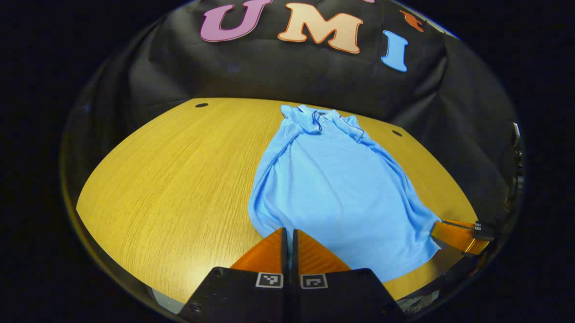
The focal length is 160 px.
Q: Please give distance of the point at [202, 151] from the point at [189, 213].
Options: 0.155 m | 0.056 m | 0.256 m | 0.093 m
A: 0.155 m
Q: Of the point at [264, 267] and the point at [301, 192], which one is farther from the camera?
Options: the point at [301, 192] | the point at [264, 267]
A: the point at [301, 192]
Q: Is the point at [202, 151] nearer to the camera than the point at [262, 234], or the other way round?
Options: the point at [202, 151] | the point at [262, 234]
A: the point at [262, 234]
